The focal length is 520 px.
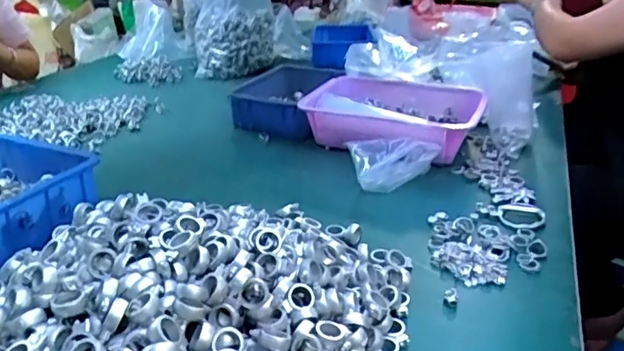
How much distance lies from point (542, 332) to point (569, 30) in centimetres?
55.7

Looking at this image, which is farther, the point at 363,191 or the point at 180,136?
the point at 180,136

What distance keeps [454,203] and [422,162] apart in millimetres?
103

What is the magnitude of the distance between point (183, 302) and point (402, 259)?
28.0cm

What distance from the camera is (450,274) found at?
59.3 centimetres

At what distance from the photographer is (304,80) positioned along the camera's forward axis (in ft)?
3.798

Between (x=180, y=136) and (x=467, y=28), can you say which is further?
(x=467, y=28)

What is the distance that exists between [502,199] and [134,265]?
0.485 meters

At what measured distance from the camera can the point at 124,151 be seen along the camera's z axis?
3.146ft

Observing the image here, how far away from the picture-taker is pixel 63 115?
40.39 inches

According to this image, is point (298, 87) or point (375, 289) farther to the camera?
point (298, 87)

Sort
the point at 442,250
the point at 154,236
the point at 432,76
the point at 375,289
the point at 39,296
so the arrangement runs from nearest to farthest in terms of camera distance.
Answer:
1. the point at 39,296
2. the point at 154,236
3. the point at 375,289
4. the point at 442,250
5. the point at 432,76

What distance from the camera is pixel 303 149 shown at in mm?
921

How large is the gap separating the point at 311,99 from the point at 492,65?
30.7 centimetres

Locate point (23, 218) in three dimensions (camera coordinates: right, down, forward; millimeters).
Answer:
(-347, 52, 631)

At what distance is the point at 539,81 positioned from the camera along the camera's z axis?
1.052 m

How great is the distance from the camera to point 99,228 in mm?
507

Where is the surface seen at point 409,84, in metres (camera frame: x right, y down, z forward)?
(0.183, -0.171, 0.986)

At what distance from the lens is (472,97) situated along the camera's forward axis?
0.892m

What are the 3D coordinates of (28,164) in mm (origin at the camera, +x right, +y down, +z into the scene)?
(-416, -17, 769)

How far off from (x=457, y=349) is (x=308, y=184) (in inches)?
14.94

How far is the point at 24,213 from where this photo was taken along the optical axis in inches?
24.84

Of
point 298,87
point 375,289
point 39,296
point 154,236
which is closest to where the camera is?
point 39,296
